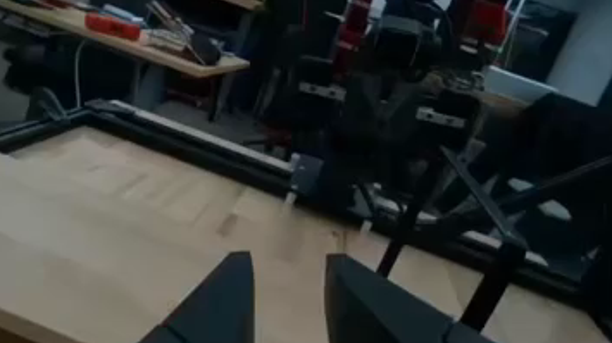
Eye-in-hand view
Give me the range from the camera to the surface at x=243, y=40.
approx. 4.935 m
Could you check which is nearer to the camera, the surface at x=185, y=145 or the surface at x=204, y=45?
the surface at x=185, y=145
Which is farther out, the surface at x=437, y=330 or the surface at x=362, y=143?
the surface at x=362, y=143
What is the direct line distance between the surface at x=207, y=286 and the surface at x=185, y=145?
approx. 0.748 m
